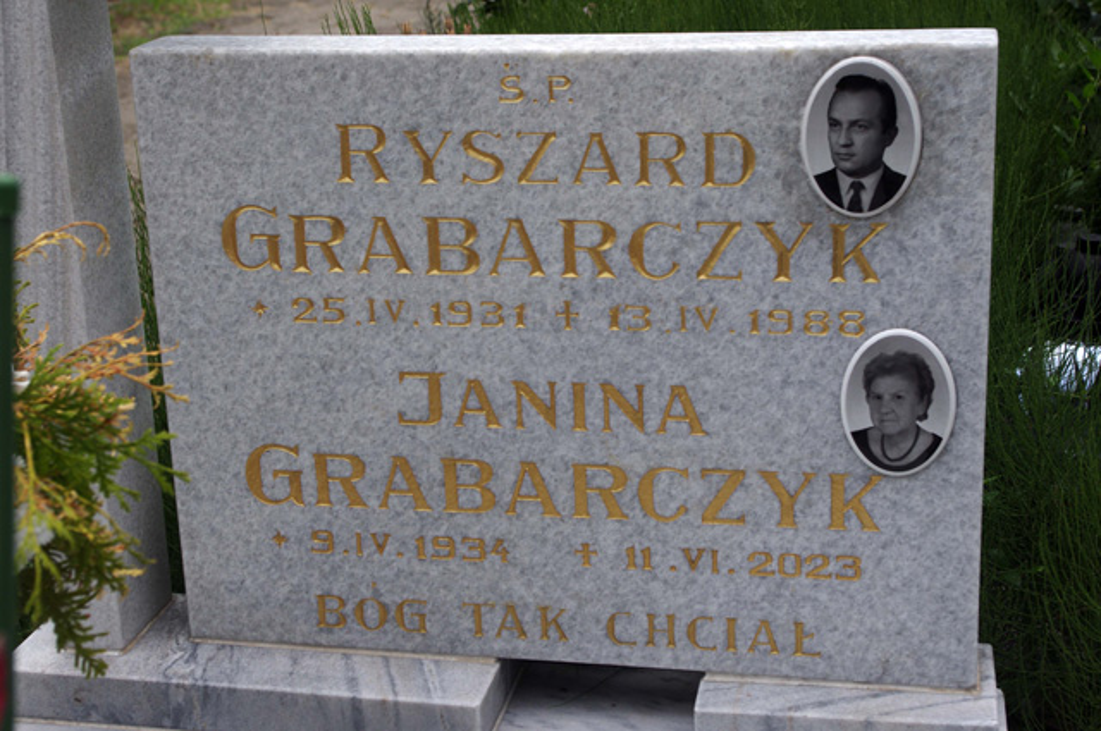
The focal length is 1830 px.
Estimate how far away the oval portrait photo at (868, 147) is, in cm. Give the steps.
Edge pixels: (858, 56), (858, 218)
Real size ≈ 14.9 cm
Size in pixels = 218 − 56 = 162 px
Distance = focal length × real size ÷ size in pixels = 1830 × 14.9 ÷ 162 = 168.3 cm
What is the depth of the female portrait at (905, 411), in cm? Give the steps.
Edge pixels: (898, 329), (898, 477)
Real size ≈ 14.1 cm
Size in pixels = 477 − 329 = 148 px
Distance = focal length × real size ÷ size in pixels = 1830 × 14.1 ÷ 148 = 174.3 cm
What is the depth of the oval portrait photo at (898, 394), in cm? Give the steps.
Edge pixels: (898, 329), (898, 477)
Real size ≈ 14.1 cm
Size in pixels = 477 − 329 = 148 px
Distance = focal length × real size ÷ size in pixels = 1830 × 14.1 ÷ 148 = 174.3 cm
